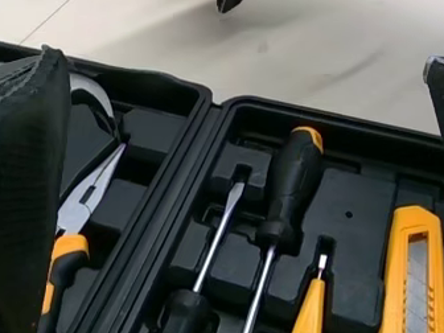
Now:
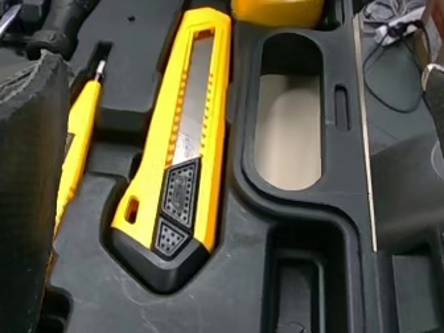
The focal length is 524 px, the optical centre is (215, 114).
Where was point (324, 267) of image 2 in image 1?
out of view
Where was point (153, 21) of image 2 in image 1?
[369, 220]
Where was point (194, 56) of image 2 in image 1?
[411, 263]
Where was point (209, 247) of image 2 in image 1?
out of view
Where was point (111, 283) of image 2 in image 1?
out of view
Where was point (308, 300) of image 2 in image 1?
out of view
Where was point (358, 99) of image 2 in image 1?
out of view
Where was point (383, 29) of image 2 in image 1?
out of view
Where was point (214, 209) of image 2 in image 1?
out of view
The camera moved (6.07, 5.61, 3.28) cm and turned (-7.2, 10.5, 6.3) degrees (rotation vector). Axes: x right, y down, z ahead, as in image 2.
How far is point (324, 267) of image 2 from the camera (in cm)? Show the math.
Same point in image 1: out of view, so can't triangulate
Estimated depth: about 17.1 cm
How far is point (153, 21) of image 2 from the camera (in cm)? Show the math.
Same point in image 1: (369, 220)
Lens distortion: small
With the camera's turn undone = (369, 220) rotated by (7.2, -10.5, -6.3) degrees = (274, 139)
Parallax in x = 274 - 153 = 121 px
Pixels from centre = 274 - 215 = 59 px
Depth = (focal length * move right - pixels from centre * move ahead) / parallax = (524 * 6.07 - 59 * 3.28) / 121 = (3180.68 - 193.52) / 121 = 2987.16 / 121 = 24.7 cm
